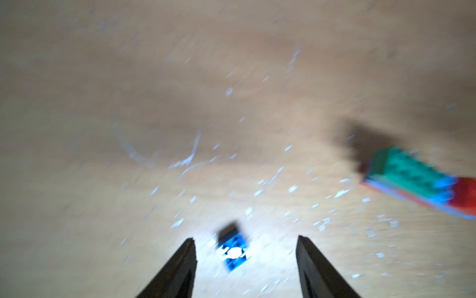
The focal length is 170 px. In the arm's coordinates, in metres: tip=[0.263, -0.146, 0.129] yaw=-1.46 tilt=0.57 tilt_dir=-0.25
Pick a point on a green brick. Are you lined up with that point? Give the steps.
Green brick: pixel (397, 170)
Spot straight below the gripper: (222, 198)
Gap right in the picture ≈ 0.182 m
Gap up in the picture ≈ 0.035 m
Picture right, in the arm's axes = (cos(yaw), sin(yaw)) = (cos(-1.46), sin(-1.46)) = (0.111, -0.994)
Picture up, in the arm's axes = (-sin(yaw), cos(yaw)) = (0.994, 0.111)
Move = gap right × picture right + gap up × picture up = 0.182 × (0.111, -0.994) + 0.035 × (0.994, 0.111) = (0.055, -0.177) m
New position = tip + move = (0.263, -0.146) + (0.055, -0.177) = (0.318, -0.323) m
Distance to move = √(0.055² + (-0.177)²) = 0.185 m
Lined up (within 0.02 m)? 0.185 ≥ 0.02, so no
